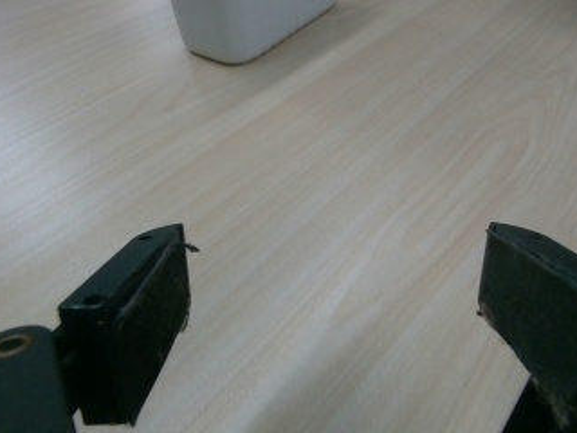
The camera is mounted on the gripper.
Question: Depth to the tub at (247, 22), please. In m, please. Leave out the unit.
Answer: 0.265

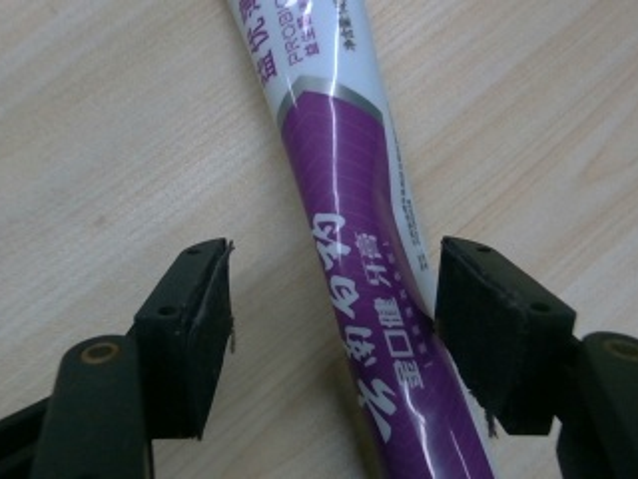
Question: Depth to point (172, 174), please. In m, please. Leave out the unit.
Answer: 0.125

